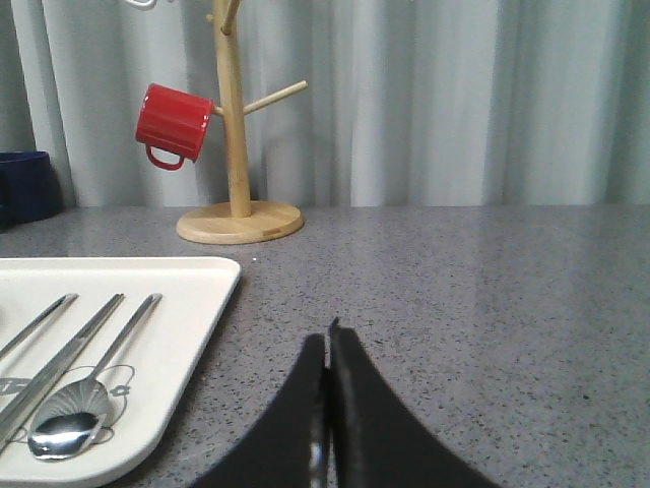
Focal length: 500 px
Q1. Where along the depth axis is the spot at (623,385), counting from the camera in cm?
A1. roughly 29.4 centimeters

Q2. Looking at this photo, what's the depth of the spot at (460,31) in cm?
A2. roughly 61.4 centimeters

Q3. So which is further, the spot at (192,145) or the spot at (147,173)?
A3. the spot at (147,173)

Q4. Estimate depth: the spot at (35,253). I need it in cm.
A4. roughly 52.6 centimeters

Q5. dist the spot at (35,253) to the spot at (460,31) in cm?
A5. roughly 54.6 centimeters

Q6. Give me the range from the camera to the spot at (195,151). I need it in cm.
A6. roughly 53.9 centimeters

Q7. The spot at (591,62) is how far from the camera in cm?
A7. roughly 61.1 centimeters

